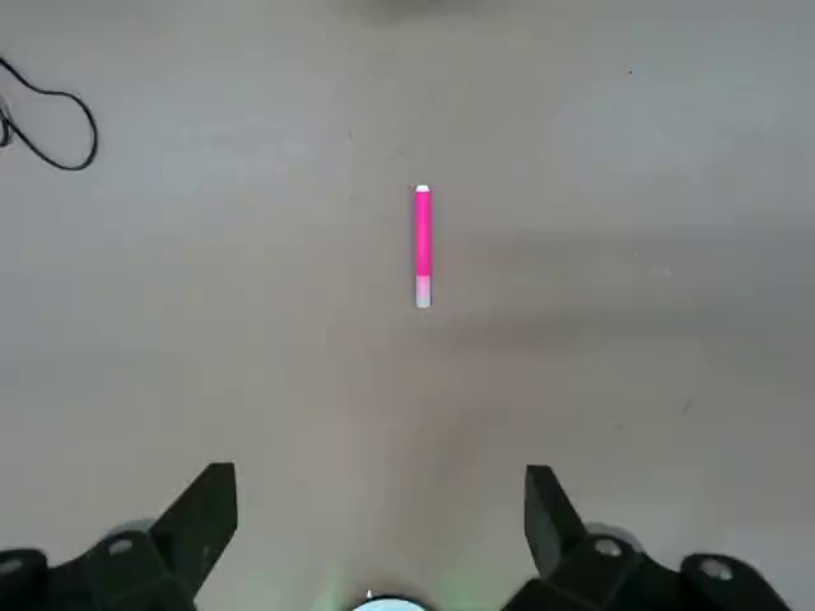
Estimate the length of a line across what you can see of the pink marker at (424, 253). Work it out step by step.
Physical size ≈ 13.3 cm
Opposite edges: (424, 185), (424, 307)
Size in the image = 307 − 185 = 122 px
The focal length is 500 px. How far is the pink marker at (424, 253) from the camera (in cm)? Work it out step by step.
Distance from the camera = focal length × physical size ÷ size in the image = 500 × 13.3 ÷ 122 = 54.5 cm
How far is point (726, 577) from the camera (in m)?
0.086
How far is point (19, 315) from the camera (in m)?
0.555
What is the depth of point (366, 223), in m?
0.541
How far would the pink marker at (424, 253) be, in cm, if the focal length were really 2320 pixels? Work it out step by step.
Distance from the camera = focal length × physical size ÷ size in the image = 2320 × 13.3 ÷ 122 = 252.9 cm
